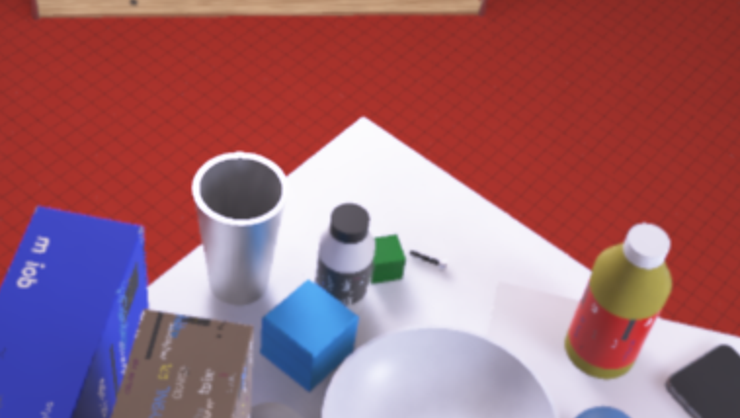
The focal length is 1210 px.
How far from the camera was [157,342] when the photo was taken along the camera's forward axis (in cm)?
56.5

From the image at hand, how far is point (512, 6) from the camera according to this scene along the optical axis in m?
2.208

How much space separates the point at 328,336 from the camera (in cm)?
87.8

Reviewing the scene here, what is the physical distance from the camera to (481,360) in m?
0.907

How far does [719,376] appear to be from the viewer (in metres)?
0.939

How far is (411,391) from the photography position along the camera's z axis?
0.905 meters

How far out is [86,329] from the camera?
2.017ft

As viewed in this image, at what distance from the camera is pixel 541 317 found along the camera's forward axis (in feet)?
3.179

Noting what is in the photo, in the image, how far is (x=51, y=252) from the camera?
643 millimetres
